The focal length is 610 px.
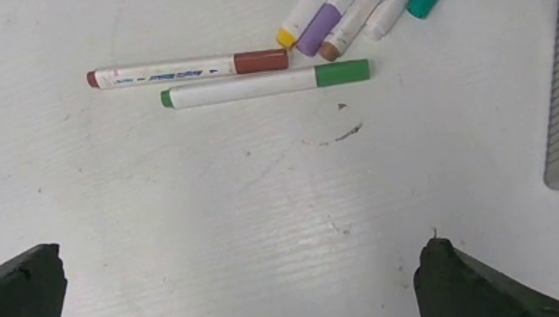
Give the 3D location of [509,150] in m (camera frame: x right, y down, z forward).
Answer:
(0.125, -0.004, 0.339)

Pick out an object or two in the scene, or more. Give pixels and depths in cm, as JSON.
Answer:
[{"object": "green-capped marker", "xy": [266, 84], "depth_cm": 35.7}, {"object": "brown-capped marker", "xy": [189, 69], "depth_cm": 36.8}]

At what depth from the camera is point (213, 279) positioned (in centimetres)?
34.4

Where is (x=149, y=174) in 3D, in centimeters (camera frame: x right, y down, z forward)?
(-7.9, 1.0, 36.0)

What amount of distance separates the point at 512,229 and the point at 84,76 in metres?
0.268

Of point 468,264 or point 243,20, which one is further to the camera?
point 243,20

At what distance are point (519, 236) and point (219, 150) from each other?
173 mm

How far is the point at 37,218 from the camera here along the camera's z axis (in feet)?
1.195

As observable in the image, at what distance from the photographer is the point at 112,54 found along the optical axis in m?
0.378

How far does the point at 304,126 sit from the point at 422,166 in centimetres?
7.0

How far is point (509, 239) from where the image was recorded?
330mm

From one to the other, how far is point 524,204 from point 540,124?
4.5 centimetres

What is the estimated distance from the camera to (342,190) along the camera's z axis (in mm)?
345

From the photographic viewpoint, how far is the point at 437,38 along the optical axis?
35.5 cm

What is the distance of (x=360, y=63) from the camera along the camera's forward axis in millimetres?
350

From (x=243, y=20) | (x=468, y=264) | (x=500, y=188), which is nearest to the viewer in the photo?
(x=468, y=264)

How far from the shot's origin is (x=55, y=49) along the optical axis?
38.3cm

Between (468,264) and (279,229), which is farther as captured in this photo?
(279,229)
